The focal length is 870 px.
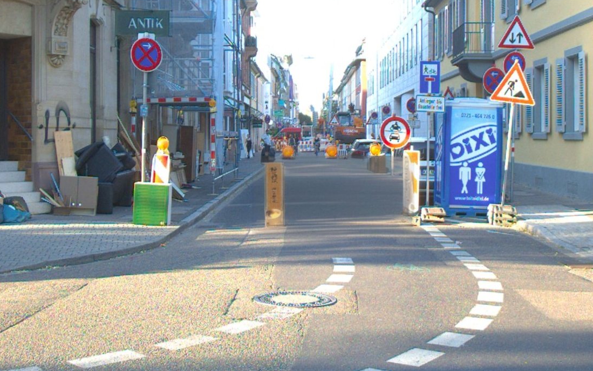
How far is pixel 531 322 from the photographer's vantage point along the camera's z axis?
24.8ft

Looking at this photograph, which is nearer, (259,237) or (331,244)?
(331,244)

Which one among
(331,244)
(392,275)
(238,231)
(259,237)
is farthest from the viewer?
(238,231)

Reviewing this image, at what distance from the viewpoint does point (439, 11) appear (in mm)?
42561

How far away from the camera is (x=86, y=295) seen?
8.67 meters

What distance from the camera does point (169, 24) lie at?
2061 centimetres

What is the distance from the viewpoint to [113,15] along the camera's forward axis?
20669mm

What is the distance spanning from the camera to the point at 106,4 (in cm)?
1988

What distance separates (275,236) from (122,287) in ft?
16.4

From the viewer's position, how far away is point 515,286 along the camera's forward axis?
30.9 ft

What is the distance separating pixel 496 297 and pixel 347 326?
84.7 inches

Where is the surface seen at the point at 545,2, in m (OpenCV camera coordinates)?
(6.72, -4.68, 23.26)

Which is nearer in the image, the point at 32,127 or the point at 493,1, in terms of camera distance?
the point at 32,127

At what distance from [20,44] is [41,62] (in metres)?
0.73

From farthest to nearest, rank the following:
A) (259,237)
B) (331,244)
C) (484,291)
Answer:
(259,237) > (331,244) > (484,291)

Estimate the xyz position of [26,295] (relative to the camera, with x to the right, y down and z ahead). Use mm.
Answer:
(-2665, 1029, 8655)

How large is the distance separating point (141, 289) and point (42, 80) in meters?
8.99

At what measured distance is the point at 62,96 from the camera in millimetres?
17130

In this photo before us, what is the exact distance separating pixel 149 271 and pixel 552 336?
5.03m

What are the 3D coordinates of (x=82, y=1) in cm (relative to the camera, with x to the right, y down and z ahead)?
(-406, -332, 1629)

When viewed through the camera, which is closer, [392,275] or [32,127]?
[392,275]

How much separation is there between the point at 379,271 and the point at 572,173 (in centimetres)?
1289

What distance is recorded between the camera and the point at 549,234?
46.8ft
